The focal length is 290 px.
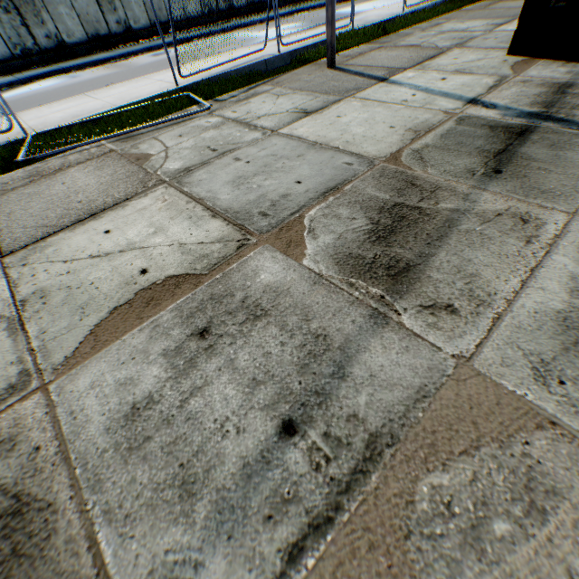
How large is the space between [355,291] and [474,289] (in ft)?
2.79

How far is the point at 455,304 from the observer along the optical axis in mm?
2045

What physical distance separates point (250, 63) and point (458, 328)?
1033 centimetres

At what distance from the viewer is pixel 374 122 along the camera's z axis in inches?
177

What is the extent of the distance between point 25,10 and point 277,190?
2022 centimetres

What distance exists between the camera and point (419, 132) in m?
4.06

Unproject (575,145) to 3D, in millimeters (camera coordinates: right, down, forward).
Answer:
(3284, -1655, 3320)

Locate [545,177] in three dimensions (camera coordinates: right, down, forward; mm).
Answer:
(2612, -1142, 2959)

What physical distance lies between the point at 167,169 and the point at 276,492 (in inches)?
169

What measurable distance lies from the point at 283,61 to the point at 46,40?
1414 cm

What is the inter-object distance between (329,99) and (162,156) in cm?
332

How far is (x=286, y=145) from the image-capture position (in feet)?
14.2

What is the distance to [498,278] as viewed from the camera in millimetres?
2158

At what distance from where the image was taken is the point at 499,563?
1174 millimetres

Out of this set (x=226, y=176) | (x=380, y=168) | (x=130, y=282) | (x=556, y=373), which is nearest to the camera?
(x=556, y=373)

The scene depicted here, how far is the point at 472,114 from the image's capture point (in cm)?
427

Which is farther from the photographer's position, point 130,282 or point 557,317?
point 130,282

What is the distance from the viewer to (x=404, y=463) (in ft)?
4.73

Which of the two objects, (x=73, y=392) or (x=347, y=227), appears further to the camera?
(x=347, y=227)

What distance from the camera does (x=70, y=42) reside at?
15258 millimetres

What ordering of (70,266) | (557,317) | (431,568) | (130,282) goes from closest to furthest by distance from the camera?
(431,568) < (557,317) < (130,282) < (70,266)

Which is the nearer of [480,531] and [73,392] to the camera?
[480,531]

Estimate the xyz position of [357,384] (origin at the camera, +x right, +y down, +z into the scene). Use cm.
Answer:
(41, 57, 174)
